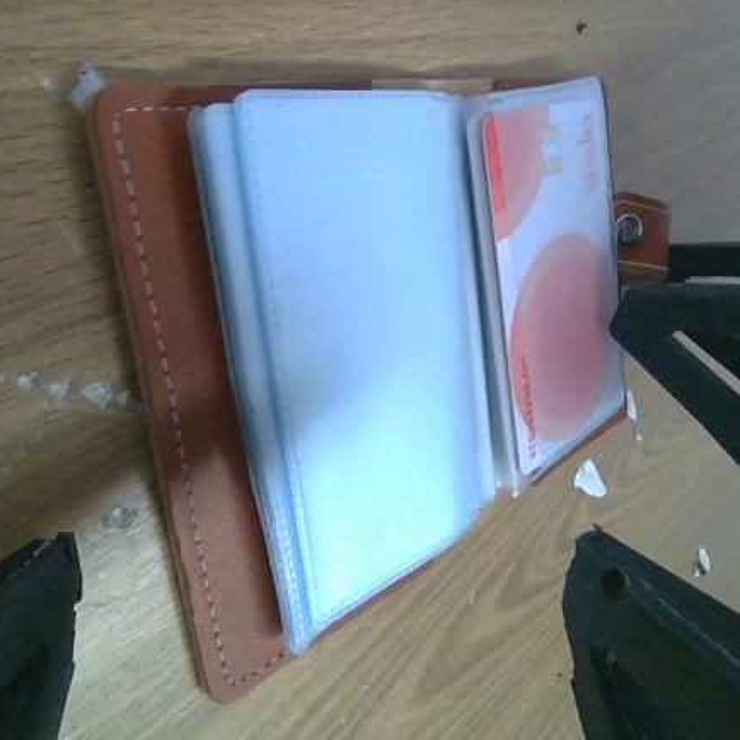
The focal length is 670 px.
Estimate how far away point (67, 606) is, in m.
0.094
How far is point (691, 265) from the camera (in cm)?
20.6
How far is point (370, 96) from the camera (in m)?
0.120
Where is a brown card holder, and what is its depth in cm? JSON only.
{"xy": [137, 118], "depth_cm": 9.9}
